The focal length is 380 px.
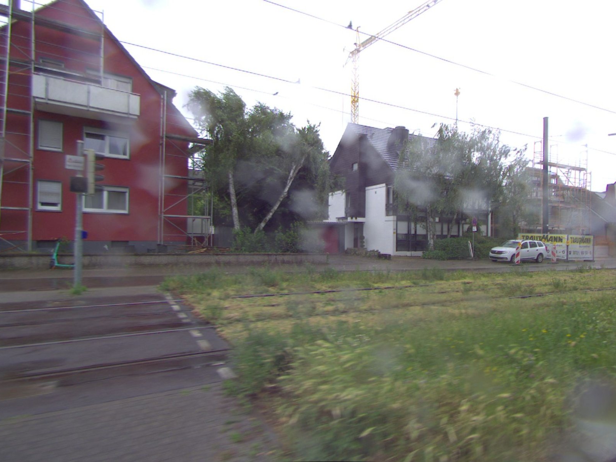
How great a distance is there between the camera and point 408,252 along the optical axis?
28.9 m

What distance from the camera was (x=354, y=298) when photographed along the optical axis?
8.91 meters

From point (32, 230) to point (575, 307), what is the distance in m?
20.9

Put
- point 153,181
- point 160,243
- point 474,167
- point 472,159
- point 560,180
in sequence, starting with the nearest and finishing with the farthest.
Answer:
point 160,243
point 153,181
point 474,167
point 472,159
point 560,180

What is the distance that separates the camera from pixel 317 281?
1153cm

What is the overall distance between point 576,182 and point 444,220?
18.8 metres

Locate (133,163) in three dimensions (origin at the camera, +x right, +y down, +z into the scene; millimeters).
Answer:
(-8985, -3368, 20289)

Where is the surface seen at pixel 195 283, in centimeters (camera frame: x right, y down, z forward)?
(-289, 130, 1005)

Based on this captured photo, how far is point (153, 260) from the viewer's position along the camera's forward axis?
18.1m

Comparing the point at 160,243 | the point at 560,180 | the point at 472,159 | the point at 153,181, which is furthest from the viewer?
the point at 560,180

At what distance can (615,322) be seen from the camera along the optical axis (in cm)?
508

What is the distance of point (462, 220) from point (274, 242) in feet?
63.9

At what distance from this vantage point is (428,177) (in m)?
25.9

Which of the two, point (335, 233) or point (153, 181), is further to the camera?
point (335, 233)

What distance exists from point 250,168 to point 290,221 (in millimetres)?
3813

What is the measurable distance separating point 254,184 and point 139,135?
21.6 feet

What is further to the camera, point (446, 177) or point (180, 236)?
point (446, 177)

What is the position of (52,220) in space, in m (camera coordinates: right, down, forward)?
(-11.86, -0.46, 18.51)

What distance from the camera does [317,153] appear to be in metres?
22.1

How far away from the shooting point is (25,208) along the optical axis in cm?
1800

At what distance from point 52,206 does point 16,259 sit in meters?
3.37

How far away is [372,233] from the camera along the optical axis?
32.7m

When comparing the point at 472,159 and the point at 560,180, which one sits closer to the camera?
the point at 472,159
